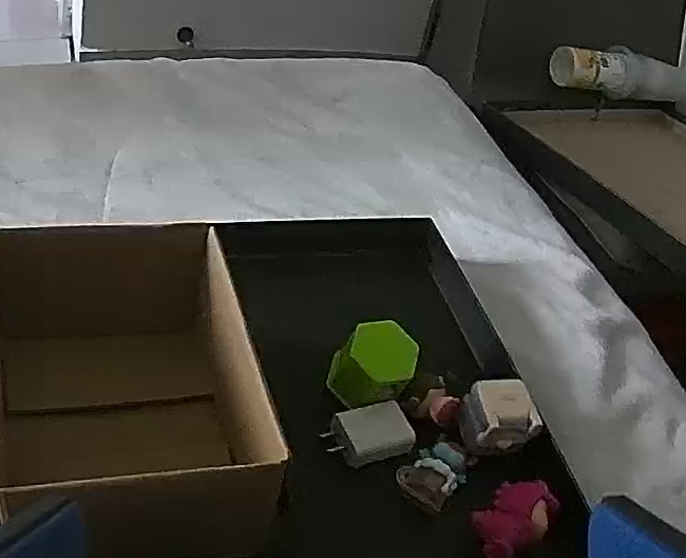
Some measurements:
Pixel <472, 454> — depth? around 53 centimeters
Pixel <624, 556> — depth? around 12 centimeters
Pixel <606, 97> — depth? around 114 centimeters
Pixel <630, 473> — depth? around 54 centimeters
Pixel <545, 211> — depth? around 79 centimeters
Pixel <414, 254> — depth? around 69 centimeters
